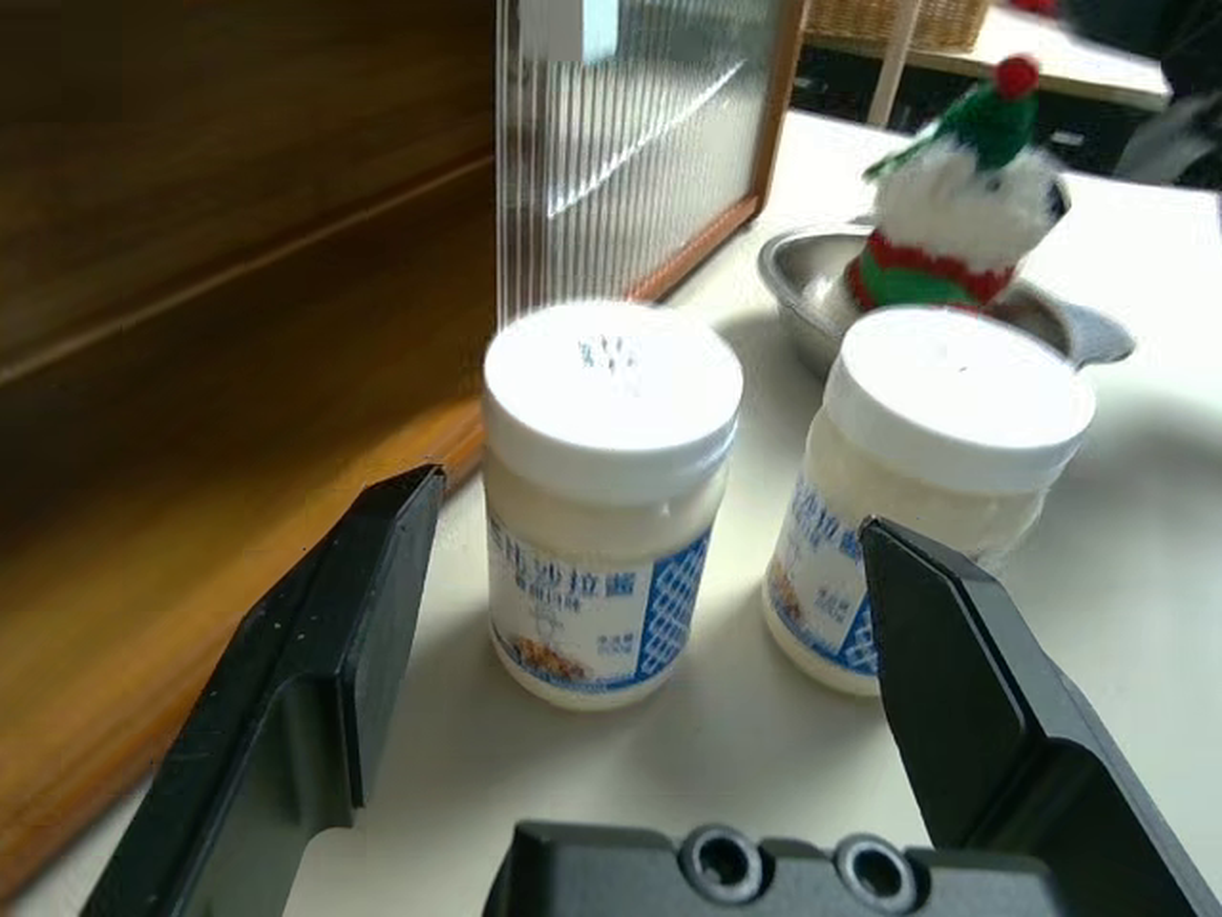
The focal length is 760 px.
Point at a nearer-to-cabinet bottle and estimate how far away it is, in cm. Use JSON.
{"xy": [608, 501], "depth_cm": 15.3}
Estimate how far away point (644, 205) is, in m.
0.31
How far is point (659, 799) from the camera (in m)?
0.18
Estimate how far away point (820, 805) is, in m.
0.18
